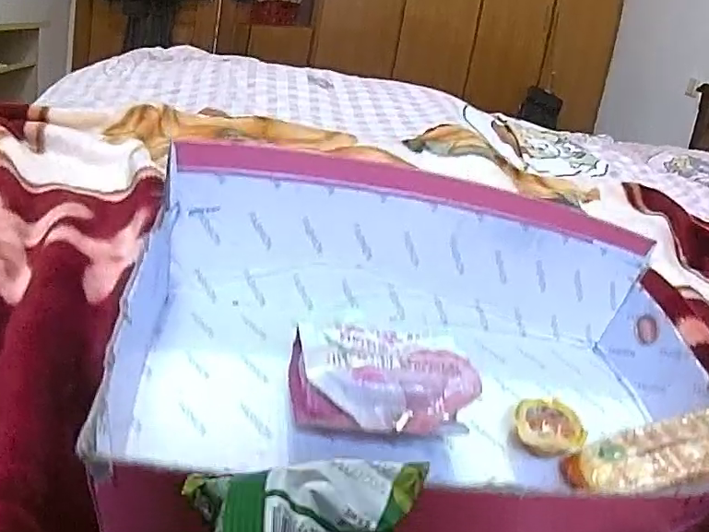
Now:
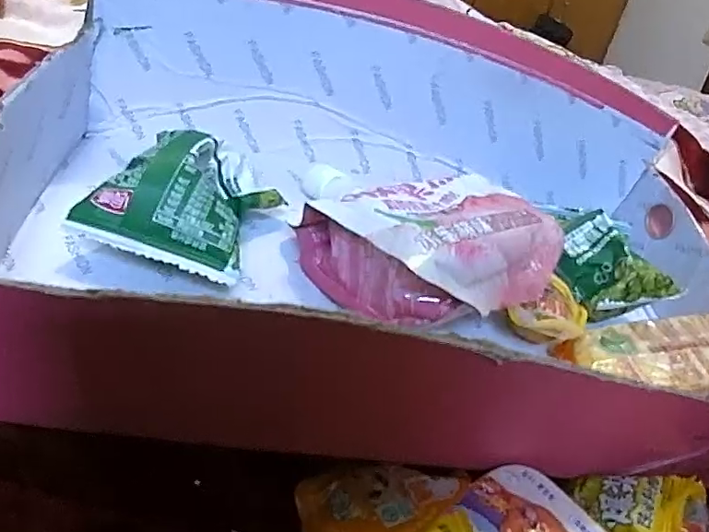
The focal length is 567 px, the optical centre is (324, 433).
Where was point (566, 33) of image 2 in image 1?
[556, 103]
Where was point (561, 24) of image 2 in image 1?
[551, 94]
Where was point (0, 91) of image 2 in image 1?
[86, 258]
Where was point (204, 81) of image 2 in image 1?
[266, 253]
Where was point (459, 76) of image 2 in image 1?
[473, 234]
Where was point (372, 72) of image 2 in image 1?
[403, 237]
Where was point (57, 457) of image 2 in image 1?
out of view
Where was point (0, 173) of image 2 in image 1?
[128, 356]
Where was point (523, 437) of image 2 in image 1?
out of view
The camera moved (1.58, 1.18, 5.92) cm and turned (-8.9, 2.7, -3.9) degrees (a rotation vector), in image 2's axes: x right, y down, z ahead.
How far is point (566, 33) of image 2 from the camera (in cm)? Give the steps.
In image 1: (556, 103)
Lens distortion: too large to triangulate
Depth ≈ 213.9 cm
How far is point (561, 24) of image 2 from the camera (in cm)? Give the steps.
In image 1: (551, 94)
Lens distortion: too large to triangulate
Depth ≈ 210.6 cm
